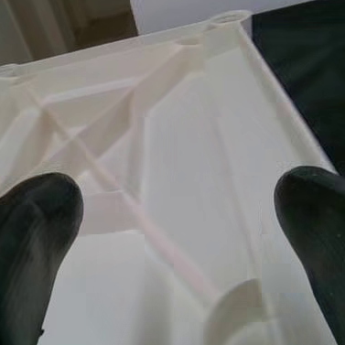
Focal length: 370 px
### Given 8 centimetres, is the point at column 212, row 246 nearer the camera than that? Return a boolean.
False

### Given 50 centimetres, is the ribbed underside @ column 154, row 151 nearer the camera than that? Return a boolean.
True

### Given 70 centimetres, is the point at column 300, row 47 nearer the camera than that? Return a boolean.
True

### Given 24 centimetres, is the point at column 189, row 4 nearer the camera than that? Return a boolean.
False

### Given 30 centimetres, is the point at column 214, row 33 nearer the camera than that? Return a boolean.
False

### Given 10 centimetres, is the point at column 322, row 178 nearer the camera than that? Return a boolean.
True

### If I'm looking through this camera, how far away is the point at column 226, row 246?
18.0 centimetres

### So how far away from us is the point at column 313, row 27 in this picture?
43.7 centimetres

